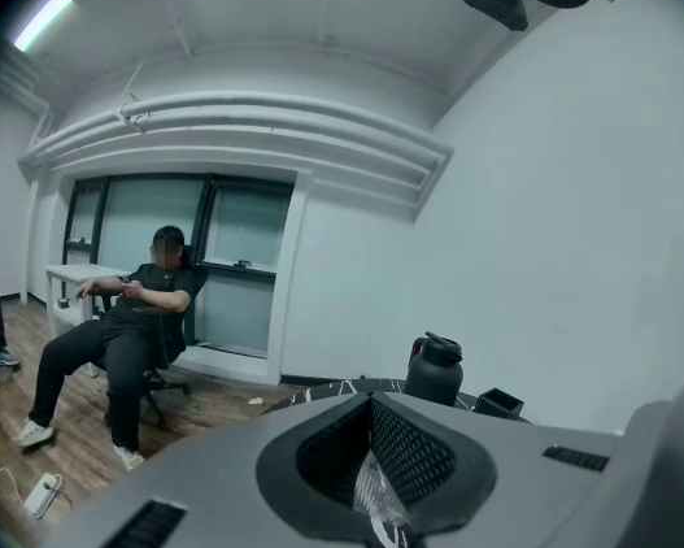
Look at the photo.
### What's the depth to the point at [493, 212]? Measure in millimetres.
That's 711 millimetres.

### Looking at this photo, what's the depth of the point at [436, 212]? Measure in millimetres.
Estimated at 1217 millimetres.

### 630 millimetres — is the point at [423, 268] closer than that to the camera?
No

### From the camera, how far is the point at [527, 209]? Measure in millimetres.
Estimated at 533 millimetres.

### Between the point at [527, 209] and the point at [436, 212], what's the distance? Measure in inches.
approx 27.8 inches

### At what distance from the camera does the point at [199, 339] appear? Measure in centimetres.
That's 179.7 centimetres.

